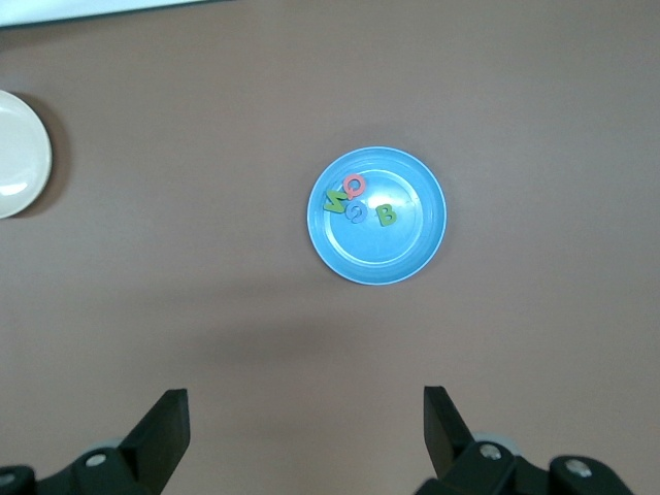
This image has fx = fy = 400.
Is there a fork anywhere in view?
No, there isn't.
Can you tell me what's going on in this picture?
Seen from above, a blue plate holding a few colorful letters sits on a plain grayish-brown surface, with part of a white dish at the left edge and black gripper fingers at the bottom.
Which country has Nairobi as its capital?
Nairobi is the capital of Kenya.
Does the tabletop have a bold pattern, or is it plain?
It's plain.
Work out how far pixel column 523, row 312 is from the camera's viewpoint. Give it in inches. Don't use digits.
twenty-three inches
